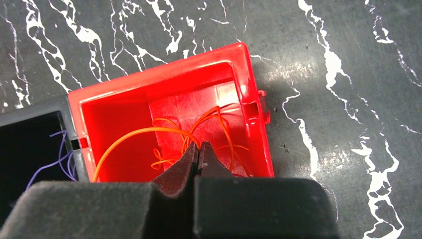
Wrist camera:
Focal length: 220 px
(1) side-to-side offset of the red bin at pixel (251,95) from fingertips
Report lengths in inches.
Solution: 1.1 inches to the right
